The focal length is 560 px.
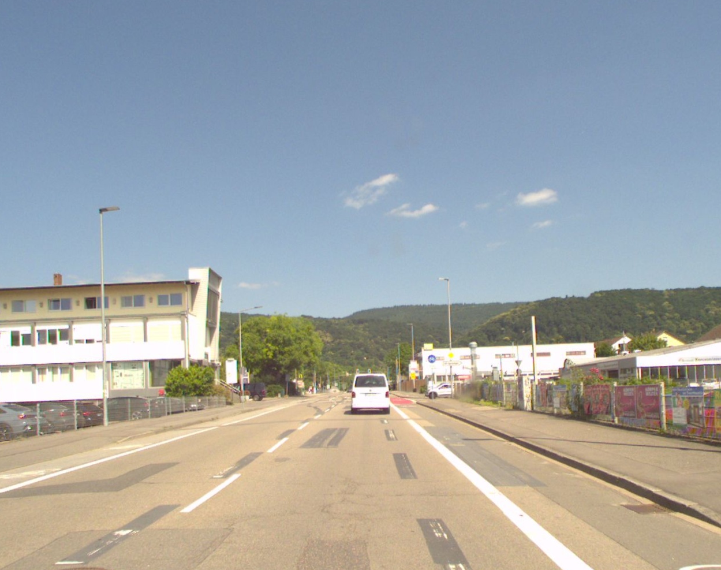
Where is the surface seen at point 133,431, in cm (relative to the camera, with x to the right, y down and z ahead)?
(-878, 553, 2088)

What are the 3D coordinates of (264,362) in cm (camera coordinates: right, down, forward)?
(-1366, 1091, 7811)

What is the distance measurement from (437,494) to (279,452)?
5944mm

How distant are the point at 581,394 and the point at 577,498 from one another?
37.1 ft

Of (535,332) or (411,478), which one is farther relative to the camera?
(535,332)

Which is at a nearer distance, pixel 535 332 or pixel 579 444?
pixel 579 444

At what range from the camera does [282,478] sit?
8.85 m

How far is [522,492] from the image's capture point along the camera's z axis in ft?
24.5

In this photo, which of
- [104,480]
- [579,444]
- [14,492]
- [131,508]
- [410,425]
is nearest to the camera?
[131,508]

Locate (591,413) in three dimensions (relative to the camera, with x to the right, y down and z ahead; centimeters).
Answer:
(703, 389, 1672)

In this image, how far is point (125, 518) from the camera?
6.22 metres

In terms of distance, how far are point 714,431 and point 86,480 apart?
39.0ft

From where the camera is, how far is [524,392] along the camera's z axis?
2266 cm

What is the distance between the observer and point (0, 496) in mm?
8257

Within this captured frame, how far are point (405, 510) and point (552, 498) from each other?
2092 mm

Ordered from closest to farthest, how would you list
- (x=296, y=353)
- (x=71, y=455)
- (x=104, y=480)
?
(x=104, y=480), (x=71, y=455), (x=296, y=353)

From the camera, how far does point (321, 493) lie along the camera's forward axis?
294 inches

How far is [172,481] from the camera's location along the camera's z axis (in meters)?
8.82

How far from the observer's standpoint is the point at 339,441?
1440 cm

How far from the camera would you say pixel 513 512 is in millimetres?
6683

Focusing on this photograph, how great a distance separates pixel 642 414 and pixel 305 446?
842 centimetres

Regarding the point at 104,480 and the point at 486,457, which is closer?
the point at 104,480

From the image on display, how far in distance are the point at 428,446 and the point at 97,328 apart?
149ft
